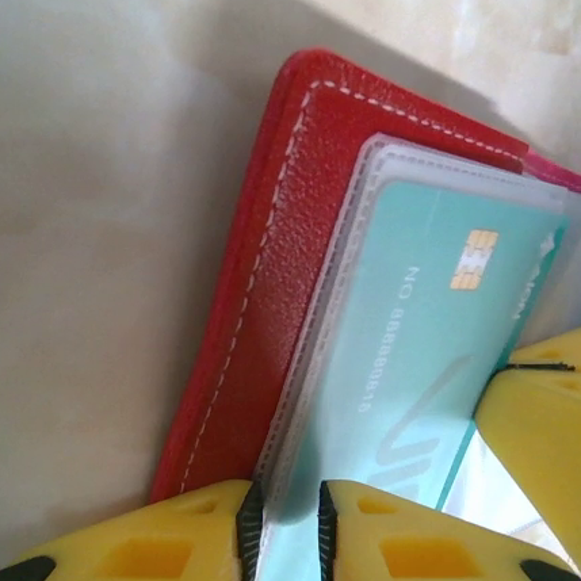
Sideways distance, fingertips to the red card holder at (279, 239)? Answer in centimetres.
left 0.1 cm
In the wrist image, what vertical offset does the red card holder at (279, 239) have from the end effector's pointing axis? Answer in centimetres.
up 5.0 cm
